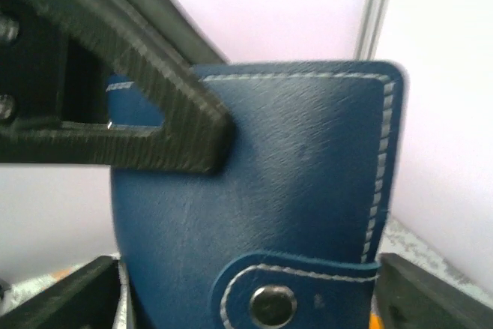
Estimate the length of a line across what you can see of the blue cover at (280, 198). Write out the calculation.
Physical size ≈ 7.3 cm
Edge pixels: (112, 198), (389, 198)
Size in the image = 389 − 112 = 277 px
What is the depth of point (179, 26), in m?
0.09
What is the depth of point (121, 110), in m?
0.09
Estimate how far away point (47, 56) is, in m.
0.09
